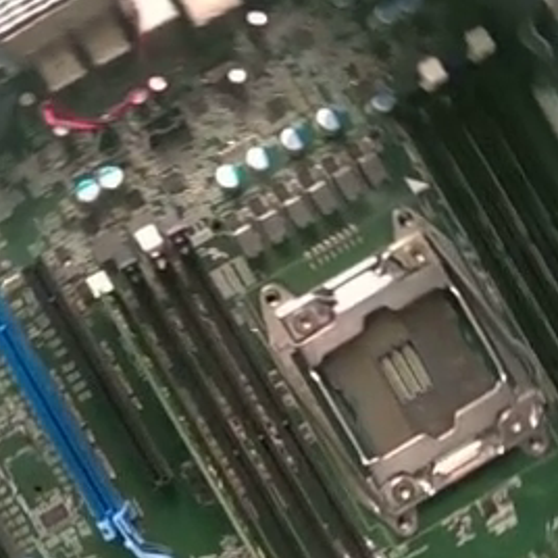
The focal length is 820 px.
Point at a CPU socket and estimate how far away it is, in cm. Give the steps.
Pixel: (404, 350)
Opposite edges: (350, 268), (474, 471)
Size in pixels = √((474 − 350)² + (471 − 268)²) = 238 px
Physical size ≈ 8.5 cm
Distance from the camera = focal length × physical size / size in pixels = 820 × 8.5 / 238 = 29.3 cm
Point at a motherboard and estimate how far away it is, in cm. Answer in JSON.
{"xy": [307, 317], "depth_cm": 29.1}
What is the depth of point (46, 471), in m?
0.294
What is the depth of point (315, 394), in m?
0.295
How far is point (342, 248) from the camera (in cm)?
29.8
